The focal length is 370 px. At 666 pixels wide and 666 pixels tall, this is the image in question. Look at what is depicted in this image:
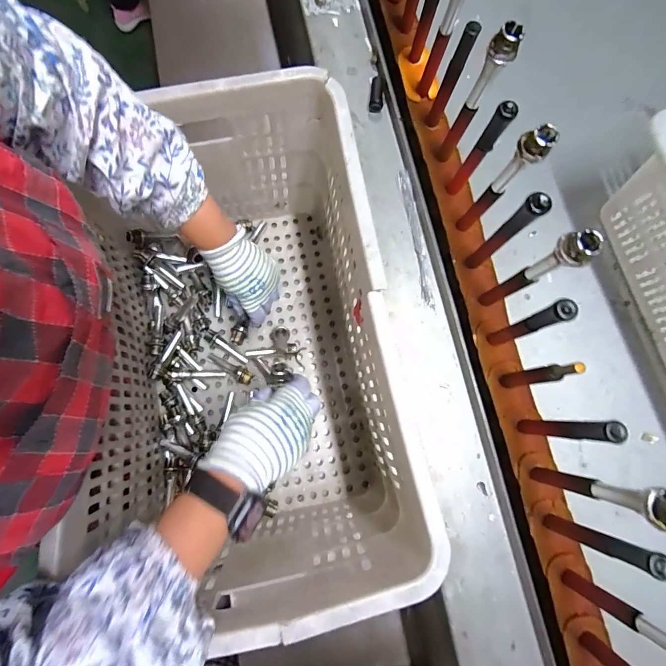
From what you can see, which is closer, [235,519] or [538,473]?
[235,519]

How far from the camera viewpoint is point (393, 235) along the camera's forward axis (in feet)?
1.646

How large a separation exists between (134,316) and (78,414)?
1.087 ft

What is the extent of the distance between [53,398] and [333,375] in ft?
1.473

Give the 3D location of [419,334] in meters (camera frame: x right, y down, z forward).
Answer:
(0.107, 0.001, 0.477)

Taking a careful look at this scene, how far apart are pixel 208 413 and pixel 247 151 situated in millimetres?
404

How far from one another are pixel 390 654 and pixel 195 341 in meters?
0.574

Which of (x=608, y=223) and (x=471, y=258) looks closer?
(x=471, y=258)

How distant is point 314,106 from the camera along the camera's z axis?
1.464 feet

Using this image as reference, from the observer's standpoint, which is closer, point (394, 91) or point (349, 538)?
point (349, 538)

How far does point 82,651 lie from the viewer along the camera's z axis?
8.94 inches

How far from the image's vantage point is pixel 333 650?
608 millimetres

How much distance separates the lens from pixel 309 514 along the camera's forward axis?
56.3 cm

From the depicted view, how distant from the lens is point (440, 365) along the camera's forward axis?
18.45 inches

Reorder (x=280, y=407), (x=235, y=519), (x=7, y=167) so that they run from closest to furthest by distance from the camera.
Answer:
1. (x=7, y=167)
2. (x=235, y=519)
3. (x=280, y=407)

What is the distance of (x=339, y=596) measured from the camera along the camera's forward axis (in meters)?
0.329

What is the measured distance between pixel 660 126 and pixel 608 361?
261 millimetres

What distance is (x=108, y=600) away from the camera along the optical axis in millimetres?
255

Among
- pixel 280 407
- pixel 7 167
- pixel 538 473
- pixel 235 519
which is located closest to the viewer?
pixel 7 167

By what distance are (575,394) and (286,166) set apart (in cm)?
50.2

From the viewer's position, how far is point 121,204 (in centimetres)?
36.6

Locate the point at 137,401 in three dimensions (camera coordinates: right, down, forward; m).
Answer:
(-0.266, 0.093, 0.492)

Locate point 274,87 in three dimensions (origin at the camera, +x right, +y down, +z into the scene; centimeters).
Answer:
(-6.8, -28.4, 42.3)
